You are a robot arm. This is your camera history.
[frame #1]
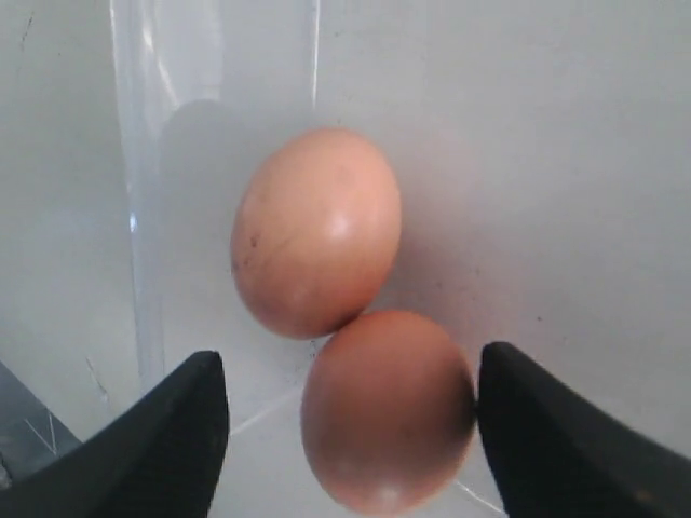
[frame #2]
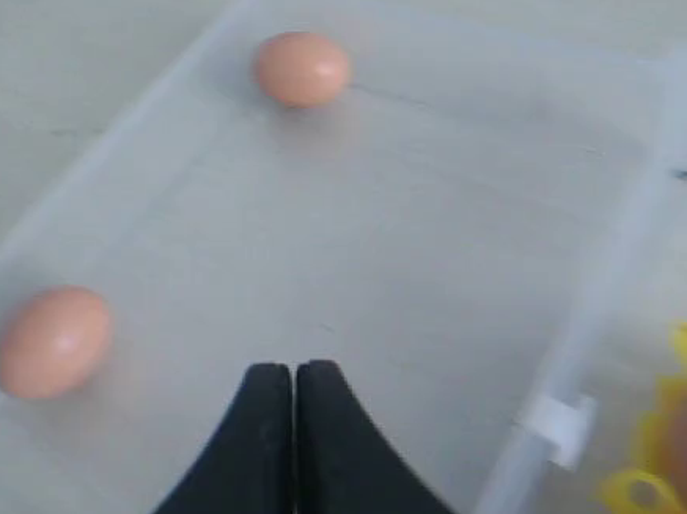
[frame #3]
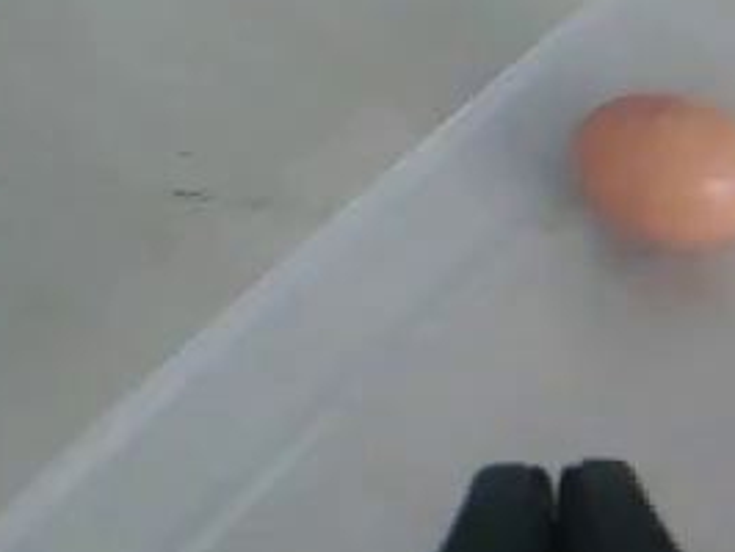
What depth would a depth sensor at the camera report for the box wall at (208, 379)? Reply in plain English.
The box wall at (208, 379) sits 40.9 cm from the camera.
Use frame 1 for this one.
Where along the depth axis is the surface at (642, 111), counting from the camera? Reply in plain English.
The surface at (642, 111) sits 11.1 cm from the camera.
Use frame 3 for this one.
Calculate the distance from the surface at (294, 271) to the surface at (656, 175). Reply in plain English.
The distance from the surface at (294, 271) to the surface at (656, 175) is 12.2 cm.
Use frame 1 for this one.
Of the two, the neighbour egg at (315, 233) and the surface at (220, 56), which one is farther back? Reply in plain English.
Out of the neighbour egg at (315, 233) and the surface at (220, 56), the one further from the camera is the surface at (220, 56).
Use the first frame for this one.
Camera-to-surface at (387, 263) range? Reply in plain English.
The camera is separated from the surface at (387, 263) by 12.8 cm.
